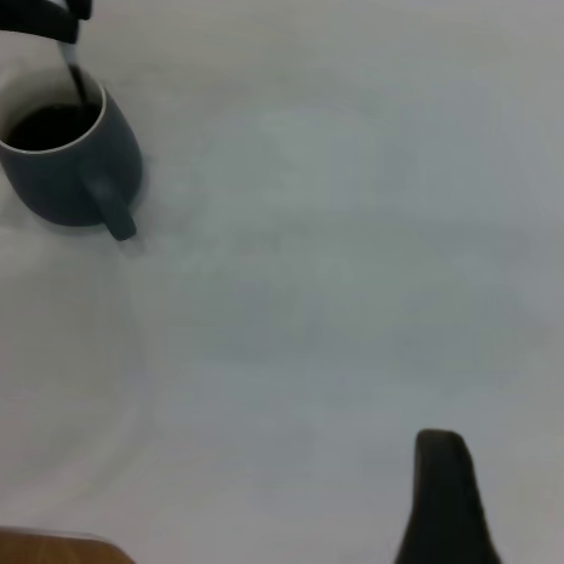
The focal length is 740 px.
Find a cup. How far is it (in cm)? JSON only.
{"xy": [81, 182], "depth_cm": 52.5}
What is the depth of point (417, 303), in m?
0.524
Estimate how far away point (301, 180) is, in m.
0.578
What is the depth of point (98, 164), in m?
0.519
